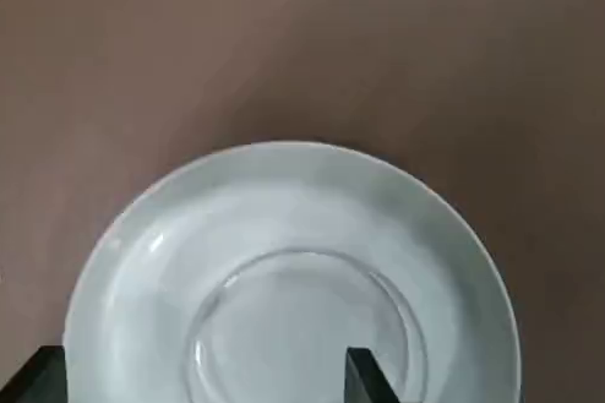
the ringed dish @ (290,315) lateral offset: Right: 3cm
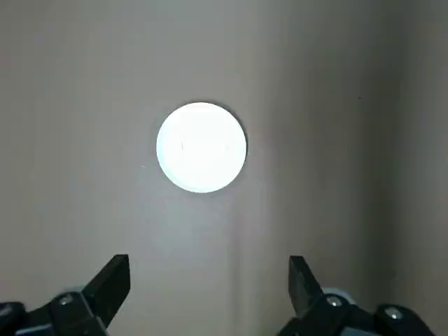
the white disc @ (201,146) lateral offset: Left: 5cm
